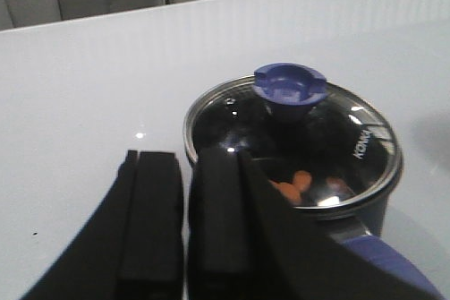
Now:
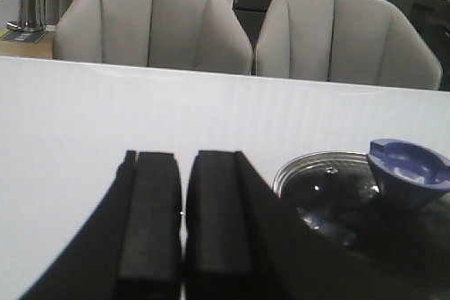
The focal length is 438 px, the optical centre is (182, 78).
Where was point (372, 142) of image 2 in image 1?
[256, 72]
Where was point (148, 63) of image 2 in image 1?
[61, 11]
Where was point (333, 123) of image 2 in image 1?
[242, 36]
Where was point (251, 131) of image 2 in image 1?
[170, 64]
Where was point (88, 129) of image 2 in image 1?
[11, 105]
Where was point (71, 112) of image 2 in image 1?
out of view
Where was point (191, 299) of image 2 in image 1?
on the gripper
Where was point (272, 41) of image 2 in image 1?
out of view
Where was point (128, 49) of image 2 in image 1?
[35, 3]
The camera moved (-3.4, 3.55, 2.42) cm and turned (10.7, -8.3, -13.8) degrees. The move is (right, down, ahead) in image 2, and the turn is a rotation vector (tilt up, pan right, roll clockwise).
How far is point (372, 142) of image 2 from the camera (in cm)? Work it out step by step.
In image 1: (256, 72)
Lens distortion: small
Corrected for the turn = (256, 72) rotated by (-10.7, 8.3, 13.8) degrees = (314, 182)
Disparity in x = 314 - 372 = -58 px
Pixels from centre = 314 - 182 = 132 px
Depth = (focal length * move right - pixels from centre * move ahead) / disparity = (438 * (-3.4) - 132 * 2.42) / (-58) = (-1489.2 - 319.44) / (-58) = -1808.64 / (-58) = 31.2 cm
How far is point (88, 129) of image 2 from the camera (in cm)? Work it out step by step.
In image 1: (11, 105)
Lens distortion: small
Corrected for the turn = (11, 105) rotated by (-10.7, 8.3, 13.8) degrees = (66, 152)
Disparity in y = 152 - 129 = 23 px
Pixels from centre = 152 - 78 = 74 px
Depth = (focal length * move down - pixels from centre * move ahead) / disparity = (438 * 3.55 - 74 * 2.42) / 23 = (1554.9 - 179.08) / 23 = 1375.82 / 23 = 59.8 cm
